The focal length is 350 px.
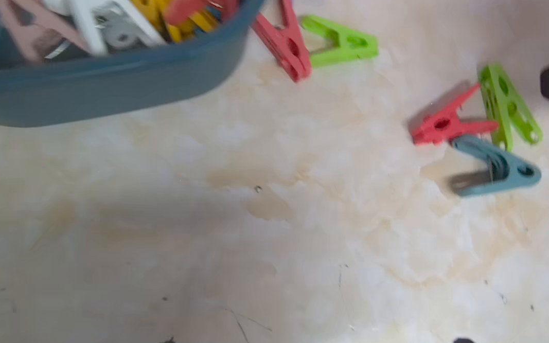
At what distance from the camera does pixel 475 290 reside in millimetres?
189

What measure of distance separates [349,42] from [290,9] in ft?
0.131

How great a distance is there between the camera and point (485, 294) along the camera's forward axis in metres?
0.189

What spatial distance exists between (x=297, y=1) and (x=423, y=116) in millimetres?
104

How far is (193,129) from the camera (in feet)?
0.623

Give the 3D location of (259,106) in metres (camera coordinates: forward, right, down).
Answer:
(0.197, -0.008, -0.034)

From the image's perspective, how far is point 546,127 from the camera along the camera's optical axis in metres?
0.220

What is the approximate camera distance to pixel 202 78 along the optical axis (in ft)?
0.525

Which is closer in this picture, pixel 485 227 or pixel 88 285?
pixel 88 285

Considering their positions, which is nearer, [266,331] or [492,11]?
[266,331]

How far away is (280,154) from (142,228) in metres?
0.078

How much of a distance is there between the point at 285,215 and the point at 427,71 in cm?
12.9

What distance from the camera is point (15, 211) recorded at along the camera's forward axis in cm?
17.1

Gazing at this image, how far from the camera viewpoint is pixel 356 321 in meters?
0.178

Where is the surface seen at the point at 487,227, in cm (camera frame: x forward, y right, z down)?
(19.8, 13.0, 3.2)

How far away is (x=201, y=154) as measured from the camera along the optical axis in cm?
18.7

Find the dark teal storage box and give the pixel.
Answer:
[111,87]

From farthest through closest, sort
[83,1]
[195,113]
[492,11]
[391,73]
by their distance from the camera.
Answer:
1. [492,11]
2. [391,73]
3. [195,113]
4. [83,1]
